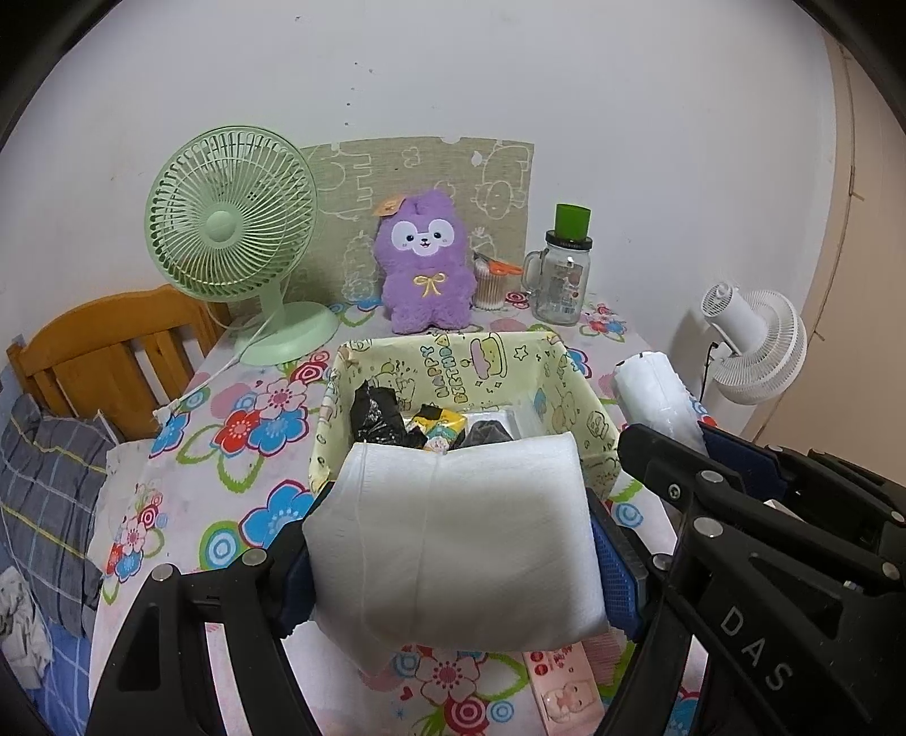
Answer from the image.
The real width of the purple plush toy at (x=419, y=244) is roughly 11.9 cm.
